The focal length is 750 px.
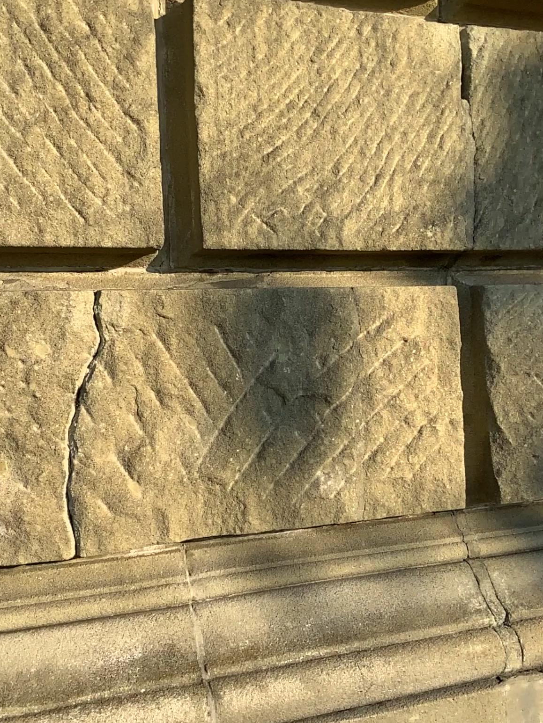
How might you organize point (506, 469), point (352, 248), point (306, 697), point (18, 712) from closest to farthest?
1. point (18, 712)
2. point (306, 697)
3. point (352, 248)
4. point (506, 469)

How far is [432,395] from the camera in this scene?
4.73 ft

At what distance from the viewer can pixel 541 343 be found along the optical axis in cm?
154

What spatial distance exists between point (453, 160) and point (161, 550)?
92cm

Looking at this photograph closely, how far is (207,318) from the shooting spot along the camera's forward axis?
129 cm

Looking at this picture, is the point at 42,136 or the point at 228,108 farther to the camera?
the point at 228,108

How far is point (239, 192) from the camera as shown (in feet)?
4.30

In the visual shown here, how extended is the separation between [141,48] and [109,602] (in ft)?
3.12

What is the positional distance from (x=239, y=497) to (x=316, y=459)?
6.2 inches

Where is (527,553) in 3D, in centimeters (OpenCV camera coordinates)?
(53, 40, 156)

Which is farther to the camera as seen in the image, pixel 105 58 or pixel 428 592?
pixel 428 592

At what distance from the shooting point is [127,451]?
4.12ft

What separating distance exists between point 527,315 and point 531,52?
0.53m

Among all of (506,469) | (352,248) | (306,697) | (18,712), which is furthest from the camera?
(506,469)

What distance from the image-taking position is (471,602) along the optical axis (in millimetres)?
1456

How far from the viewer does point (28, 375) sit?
1197 millimetres

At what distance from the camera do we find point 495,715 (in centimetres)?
138

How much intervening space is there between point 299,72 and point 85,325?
0.60 meters

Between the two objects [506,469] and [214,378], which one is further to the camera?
[506,469]

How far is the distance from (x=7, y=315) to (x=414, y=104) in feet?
2.78

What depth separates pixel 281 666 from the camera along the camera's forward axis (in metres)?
1.29

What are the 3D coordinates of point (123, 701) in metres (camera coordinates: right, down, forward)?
(-0.24, 0.54, 1.20)

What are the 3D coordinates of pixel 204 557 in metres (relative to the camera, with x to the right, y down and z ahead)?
(-0.12, 0.36, 1.39)
